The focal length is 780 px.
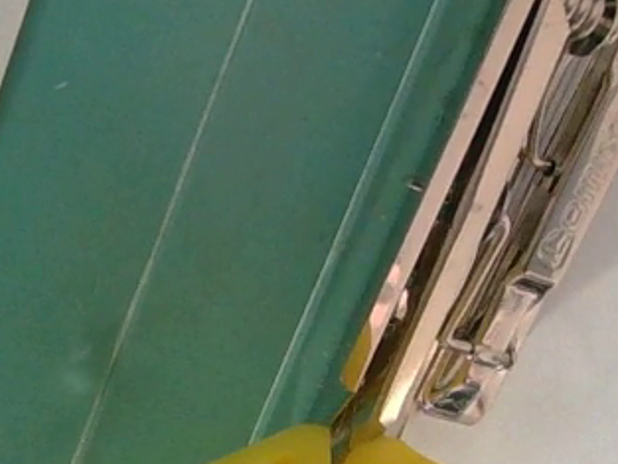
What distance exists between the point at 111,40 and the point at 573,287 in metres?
0.067

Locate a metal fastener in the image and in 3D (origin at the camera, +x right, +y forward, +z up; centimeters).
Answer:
[563,151], at (3.0, 9.2, 1.0)

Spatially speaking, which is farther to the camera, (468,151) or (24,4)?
(468,151)

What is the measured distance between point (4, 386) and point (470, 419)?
59 mm

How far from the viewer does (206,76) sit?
73mm

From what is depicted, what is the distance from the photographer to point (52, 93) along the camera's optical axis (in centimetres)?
6.9

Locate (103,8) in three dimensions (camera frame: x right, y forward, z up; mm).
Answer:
(-18, 68, 20)

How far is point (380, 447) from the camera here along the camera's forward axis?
0.087 meters

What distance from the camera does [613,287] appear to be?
106 mm

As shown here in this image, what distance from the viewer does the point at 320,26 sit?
7.6 centimetres

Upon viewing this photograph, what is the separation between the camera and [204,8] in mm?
71

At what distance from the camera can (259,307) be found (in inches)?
3.38

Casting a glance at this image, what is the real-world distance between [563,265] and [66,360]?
60mm

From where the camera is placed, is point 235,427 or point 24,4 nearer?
point 24,4

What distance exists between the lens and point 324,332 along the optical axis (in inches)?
3.56

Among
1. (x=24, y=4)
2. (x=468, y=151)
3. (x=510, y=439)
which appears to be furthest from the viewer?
(x=510, y=439)

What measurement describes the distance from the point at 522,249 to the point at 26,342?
0.187 ft

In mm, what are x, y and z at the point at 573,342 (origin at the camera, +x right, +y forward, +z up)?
(36, 107, -15)
